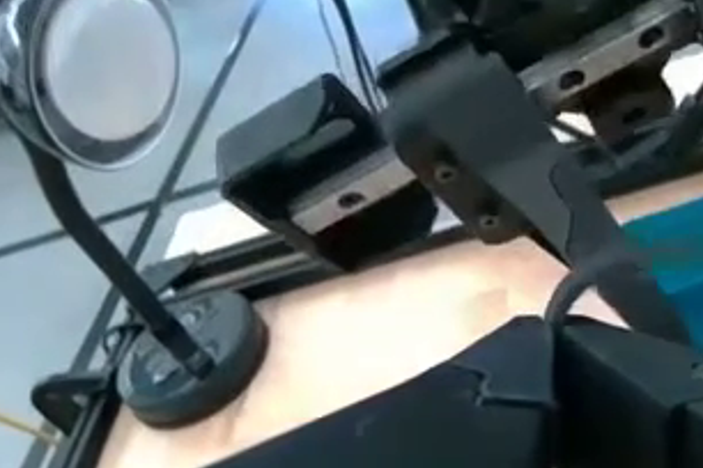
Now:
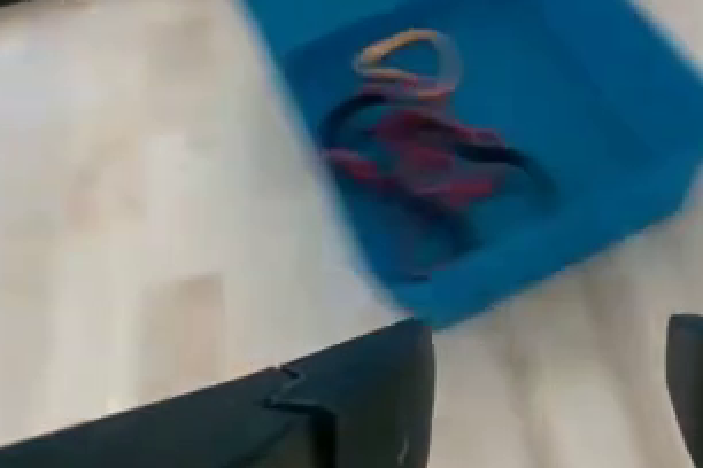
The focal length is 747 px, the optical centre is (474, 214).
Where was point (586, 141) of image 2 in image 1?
out of view
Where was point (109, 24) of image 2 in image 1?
[416, 296]
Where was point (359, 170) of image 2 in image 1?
hidden
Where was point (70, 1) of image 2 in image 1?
[382, 274]
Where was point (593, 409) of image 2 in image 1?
out of view
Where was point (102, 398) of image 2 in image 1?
out of view
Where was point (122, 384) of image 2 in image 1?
out of view
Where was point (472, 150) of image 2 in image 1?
out of view
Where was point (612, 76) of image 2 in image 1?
out of view
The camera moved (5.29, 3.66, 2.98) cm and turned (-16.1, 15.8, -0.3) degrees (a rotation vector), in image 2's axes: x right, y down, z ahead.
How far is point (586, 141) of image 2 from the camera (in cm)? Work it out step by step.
In image 1: out of view, so can't triangulate
Estimated depth ≈ 42.3 cm
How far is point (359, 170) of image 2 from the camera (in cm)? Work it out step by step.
In image 1: hidden, so can't triangulate
Estimated depth ≈ 41.7 cm
